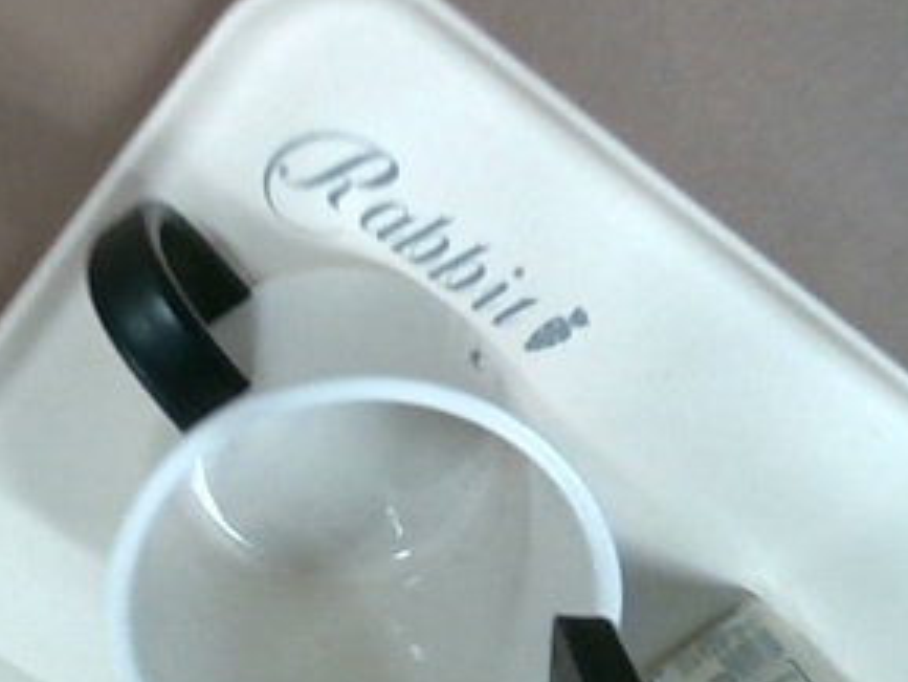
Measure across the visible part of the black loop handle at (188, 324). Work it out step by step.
Physical size ≈ 4.1 cm
Endpoints: (112, 223), (239, 392)
Size in the image = sqrt((239 - 112)^2 + (392 - 223)^2) = 211 px
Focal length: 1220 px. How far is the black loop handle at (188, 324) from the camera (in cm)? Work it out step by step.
Depth = focal length * physical size / size in the image = 1220 * 4.1 / 211 = 23.7 cm
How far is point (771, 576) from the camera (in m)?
0.319
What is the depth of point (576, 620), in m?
0.148
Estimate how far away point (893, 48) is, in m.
0.288
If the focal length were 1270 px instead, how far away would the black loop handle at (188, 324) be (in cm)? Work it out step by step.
Depth = focal length * physical size / size in the image = 1270 * 4.1 / 211 = 24.7 cm
